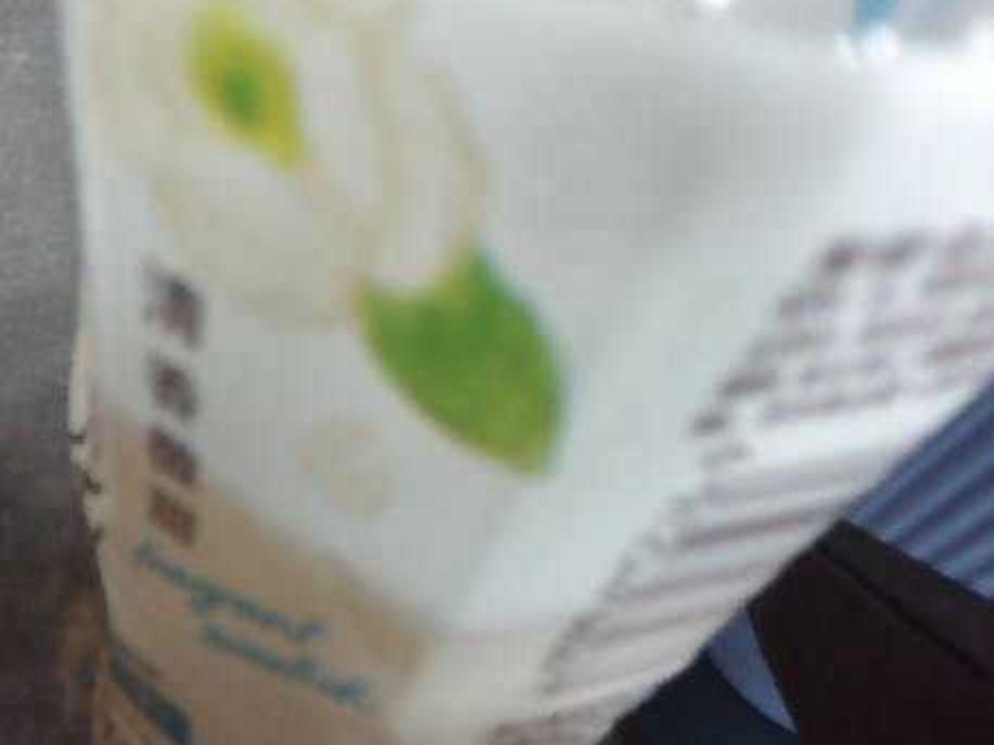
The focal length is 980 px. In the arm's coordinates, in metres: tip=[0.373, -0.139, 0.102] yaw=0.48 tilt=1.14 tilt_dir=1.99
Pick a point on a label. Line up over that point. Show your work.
Label: at (521, 289)
Where the gripper would land: (372, 503)
Gap right in the image: about 0.006 m
Gap up in the image: about -0.010 m (as if seen from straight overhead; perspective puts the point's pixel above the landing spot)
Image right, in the arm's axes = (cos(yaw), sin(yaw)) = (cos(0.48), sin(0.48)) = (0.887, 0.462)
Image up, in the arm's axes = (-sin(yaw), cos(yaw)) = (-0.462, 0.887)
Move = gap right * image right + gap up * image up = 0.006 * (0.887, 0.462) + (-0.010) * (-0.462, 0.887) = (0.010, -0.006) m
Target = tip + move = (0.373, -0.139) + (0.010, -0.006) = (0.383, -0.145) m
Distance to move = sqrt(0.010^2 + (-0.006)^2) = 0.012 m
Lined up before the move (within 0.02 m)? 0.012 < 0.02, so yes
